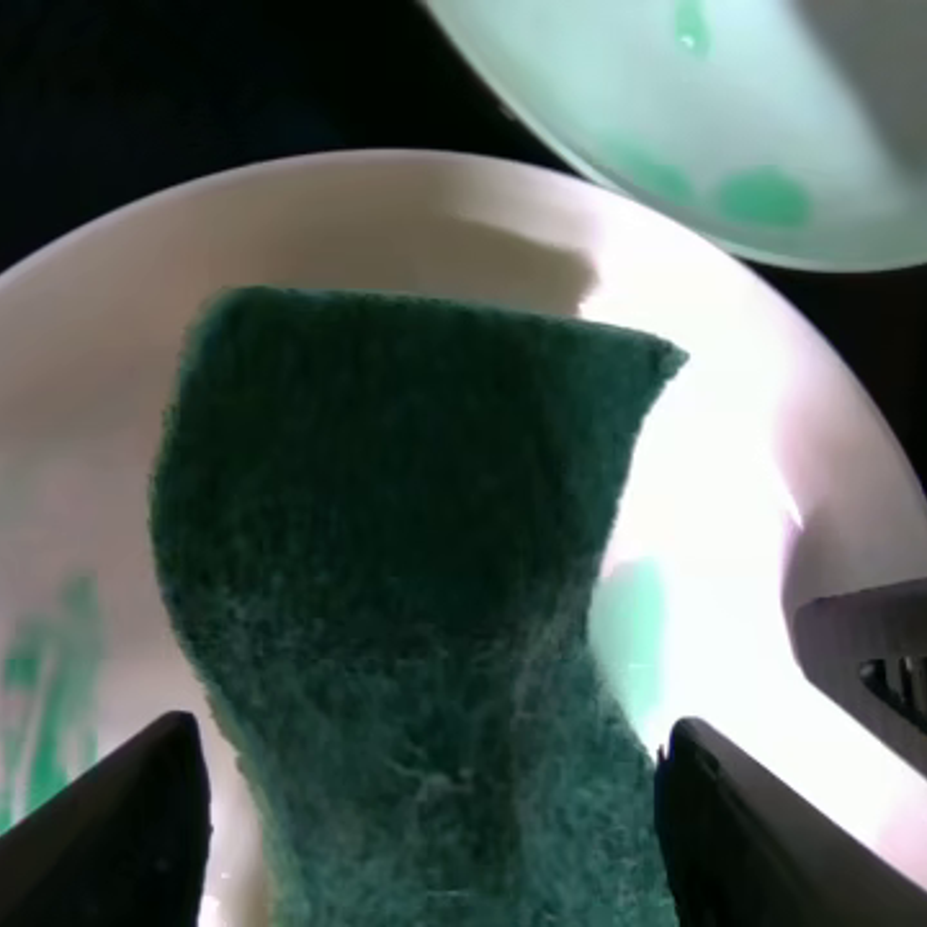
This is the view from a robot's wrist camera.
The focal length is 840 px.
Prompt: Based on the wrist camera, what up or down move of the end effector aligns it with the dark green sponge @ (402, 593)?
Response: 0.016 m up

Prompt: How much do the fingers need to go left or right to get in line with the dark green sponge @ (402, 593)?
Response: 0.003 m to the left

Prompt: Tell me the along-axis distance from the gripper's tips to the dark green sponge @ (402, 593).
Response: ~0.011 m

